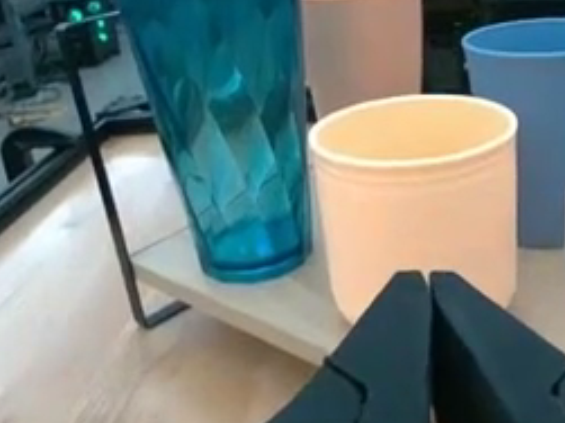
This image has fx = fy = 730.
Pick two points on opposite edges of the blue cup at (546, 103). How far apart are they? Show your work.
Physical span ≈ 12.3 cm
Edge pixels: (546, 19), (546, 246)
Span in pixels = 246 − 19 = 227 px
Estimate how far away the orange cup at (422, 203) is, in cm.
29.1
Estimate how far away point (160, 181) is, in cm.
64.5
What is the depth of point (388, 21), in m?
0.402
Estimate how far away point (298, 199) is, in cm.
37.8
